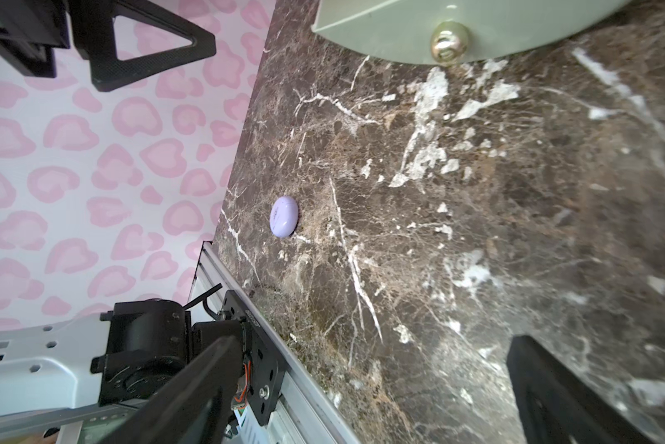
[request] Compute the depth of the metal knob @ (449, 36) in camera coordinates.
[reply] Approx. 162 millimeters.
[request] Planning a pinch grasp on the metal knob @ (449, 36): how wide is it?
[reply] Approx. 22 millimeters.
